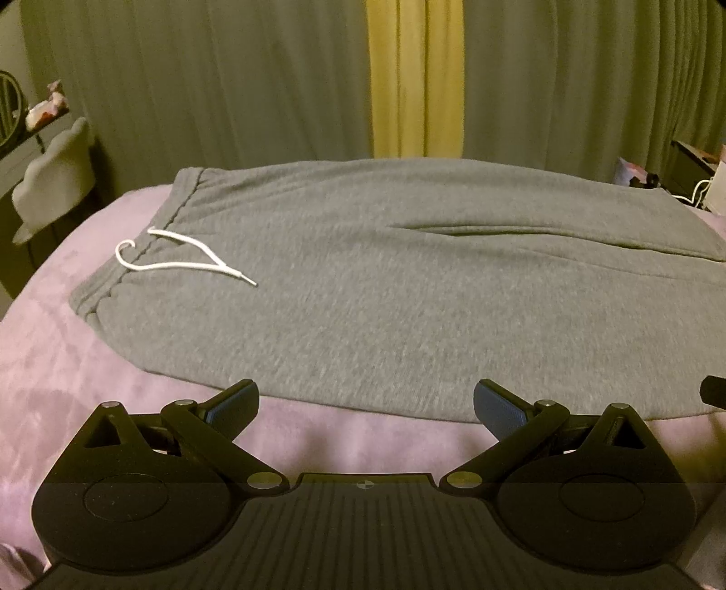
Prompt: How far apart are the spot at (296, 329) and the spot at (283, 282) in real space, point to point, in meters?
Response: roughly 0.057 m

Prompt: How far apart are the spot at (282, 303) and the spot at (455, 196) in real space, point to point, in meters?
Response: roughly 0.238 m

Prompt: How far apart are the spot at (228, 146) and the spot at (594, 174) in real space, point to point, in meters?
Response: roughly 1.498 m

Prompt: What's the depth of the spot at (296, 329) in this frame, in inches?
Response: roughly 11.9 in

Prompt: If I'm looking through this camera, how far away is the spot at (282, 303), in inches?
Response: roughly 12.6 in

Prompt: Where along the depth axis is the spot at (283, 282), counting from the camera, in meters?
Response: roughly 0.333 m

